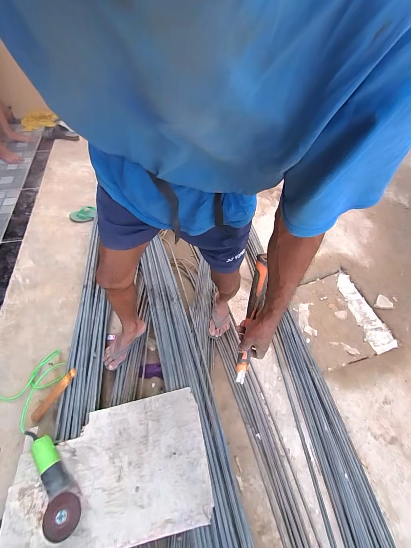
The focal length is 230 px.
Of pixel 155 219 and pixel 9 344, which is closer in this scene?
pixel 155 219

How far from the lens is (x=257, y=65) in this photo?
6.49 inches

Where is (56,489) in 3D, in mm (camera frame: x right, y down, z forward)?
(-453, 656, 709)

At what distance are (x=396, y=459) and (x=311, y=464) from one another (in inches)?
14.02

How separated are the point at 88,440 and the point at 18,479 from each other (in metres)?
0.212

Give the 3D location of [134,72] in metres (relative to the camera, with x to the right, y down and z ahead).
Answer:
(-0.057, -0.161, 0.187)

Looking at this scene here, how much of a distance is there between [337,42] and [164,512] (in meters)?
1.125

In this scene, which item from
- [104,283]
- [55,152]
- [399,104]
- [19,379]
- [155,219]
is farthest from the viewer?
[55,152]

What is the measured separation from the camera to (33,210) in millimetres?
1598

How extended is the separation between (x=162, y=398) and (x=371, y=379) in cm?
99.5

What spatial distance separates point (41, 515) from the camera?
0.725m

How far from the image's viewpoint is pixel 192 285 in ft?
4.395

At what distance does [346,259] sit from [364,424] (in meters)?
0.957

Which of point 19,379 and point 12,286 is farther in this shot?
point 12,286

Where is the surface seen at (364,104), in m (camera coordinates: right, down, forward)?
(0.112, -0.120, 0.164)

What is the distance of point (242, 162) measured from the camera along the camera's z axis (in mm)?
306

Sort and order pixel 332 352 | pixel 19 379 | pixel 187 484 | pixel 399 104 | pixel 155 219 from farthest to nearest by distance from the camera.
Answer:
pixel 332 352 → pixel 19 379 → pixel 187 484 → pixel 155 219 → pixel 399 104

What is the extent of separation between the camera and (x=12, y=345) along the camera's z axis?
107.1 cm

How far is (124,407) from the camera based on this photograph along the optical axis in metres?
0.904

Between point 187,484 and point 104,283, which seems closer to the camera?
point 104,283

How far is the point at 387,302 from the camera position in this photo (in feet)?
4.294

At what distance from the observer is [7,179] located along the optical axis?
1803 mm

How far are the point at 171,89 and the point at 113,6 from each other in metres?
0.057
